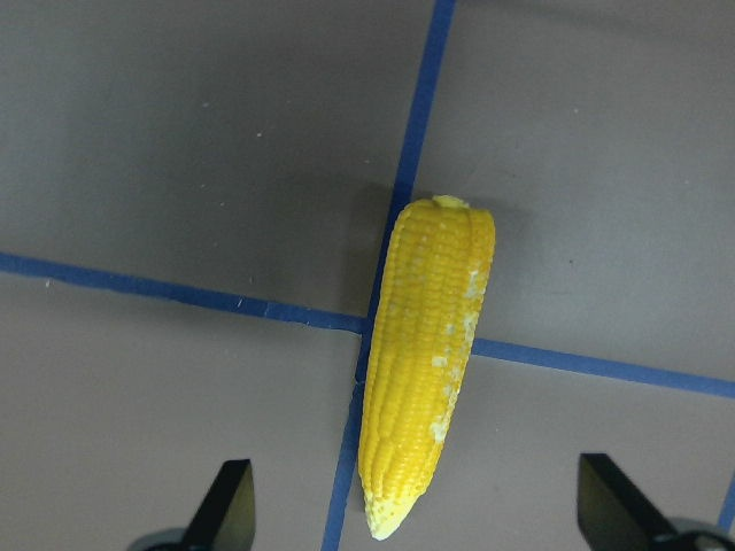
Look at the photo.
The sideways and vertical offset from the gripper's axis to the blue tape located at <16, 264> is 19.7 cm left and 5.1 cm up.
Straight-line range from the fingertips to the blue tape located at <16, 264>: 23.7 cm.
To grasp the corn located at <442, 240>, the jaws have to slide right.
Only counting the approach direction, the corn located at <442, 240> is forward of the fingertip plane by 8.3 cm.
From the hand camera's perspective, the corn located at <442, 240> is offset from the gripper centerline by 6.5 cm up.
